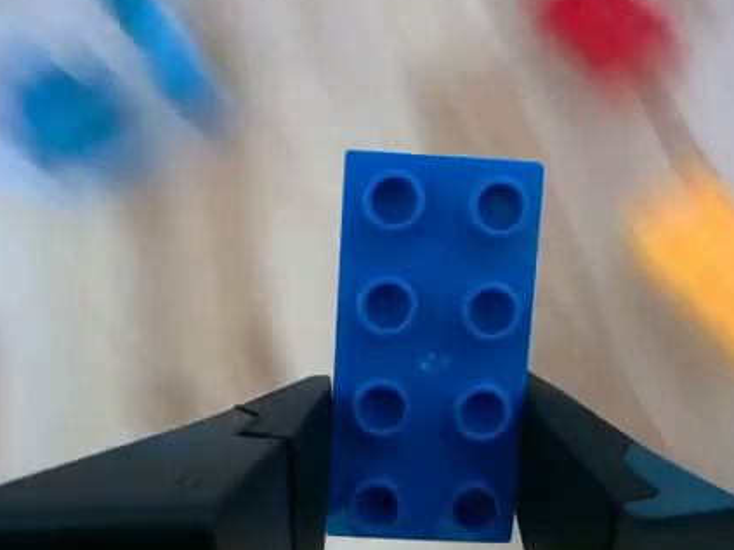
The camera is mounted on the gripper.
the blue block at <443, 212> long side - 6.0 cm
the blue block at <443, 212> physical width - 3.1 cm
the blue block at <443, 212> vs the yellow block at <712, 254> nearer - The blue block
